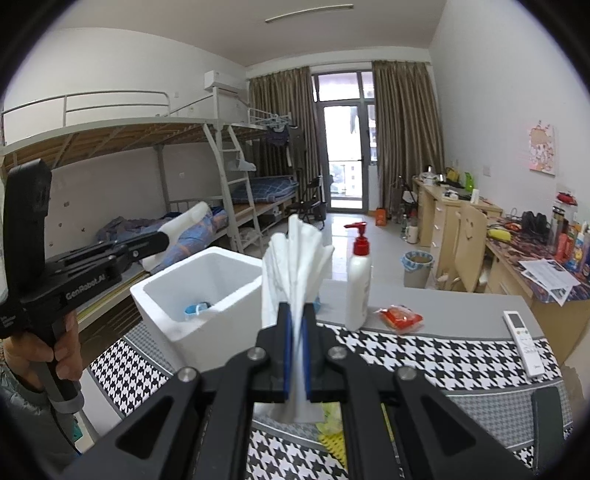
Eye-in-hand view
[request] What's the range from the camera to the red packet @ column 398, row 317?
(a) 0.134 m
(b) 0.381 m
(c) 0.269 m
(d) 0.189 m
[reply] (b)
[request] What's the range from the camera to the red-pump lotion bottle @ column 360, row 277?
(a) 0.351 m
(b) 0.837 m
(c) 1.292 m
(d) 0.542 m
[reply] (a)
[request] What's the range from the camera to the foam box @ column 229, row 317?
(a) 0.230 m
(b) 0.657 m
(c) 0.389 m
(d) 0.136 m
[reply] (a)
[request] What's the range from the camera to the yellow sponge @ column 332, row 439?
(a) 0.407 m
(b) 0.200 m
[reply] (b)
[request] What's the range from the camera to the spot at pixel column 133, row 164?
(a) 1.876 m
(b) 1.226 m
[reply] (a)
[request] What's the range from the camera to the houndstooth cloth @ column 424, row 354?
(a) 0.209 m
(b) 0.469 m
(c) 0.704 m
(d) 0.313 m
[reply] (d)
